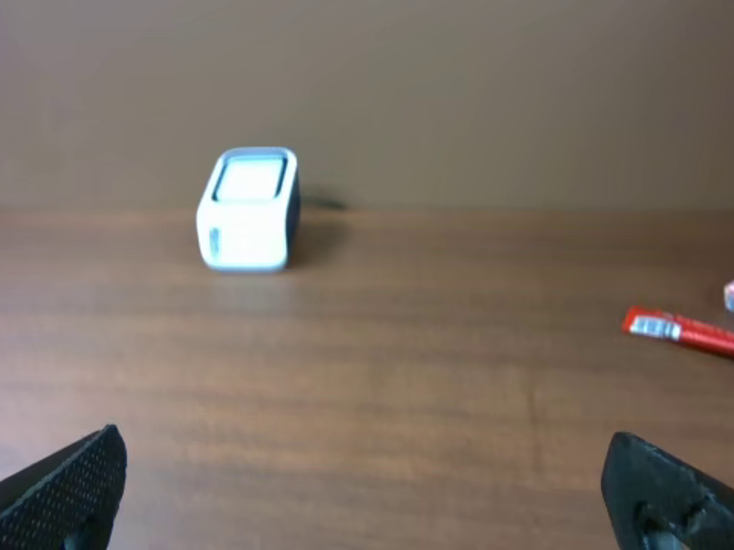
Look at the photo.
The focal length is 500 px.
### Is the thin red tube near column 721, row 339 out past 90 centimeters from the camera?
no

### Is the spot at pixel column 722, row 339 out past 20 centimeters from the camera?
yes

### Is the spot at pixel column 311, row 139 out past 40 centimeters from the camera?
yes

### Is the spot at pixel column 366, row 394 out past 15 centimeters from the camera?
yes

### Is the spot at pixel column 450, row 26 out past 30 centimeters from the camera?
yes

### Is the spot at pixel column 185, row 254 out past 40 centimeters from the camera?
yes

